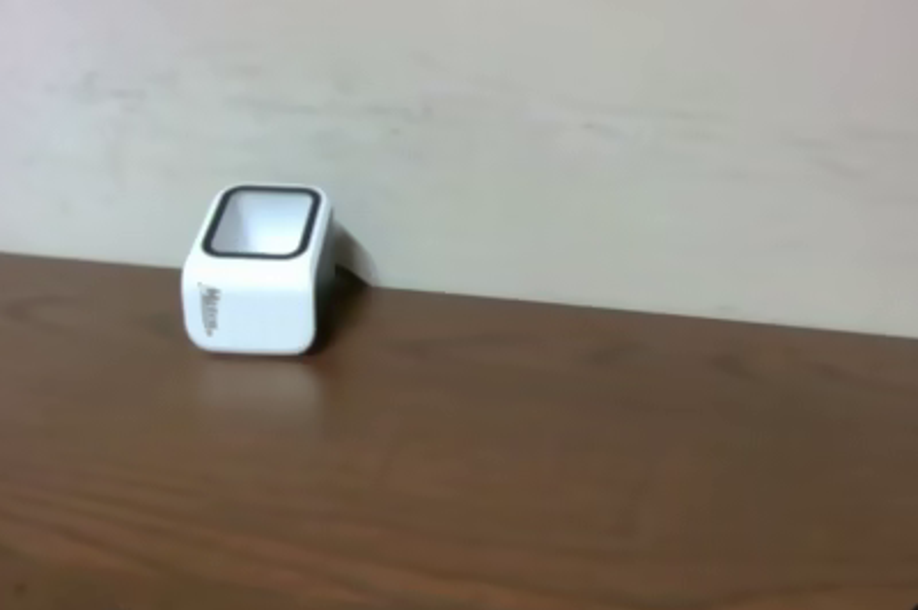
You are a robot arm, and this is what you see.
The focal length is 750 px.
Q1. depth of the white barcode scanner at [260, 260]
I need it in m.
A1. 0.49 metres.

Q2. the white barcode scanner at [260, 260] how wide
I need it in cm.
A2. 9 centimetres.

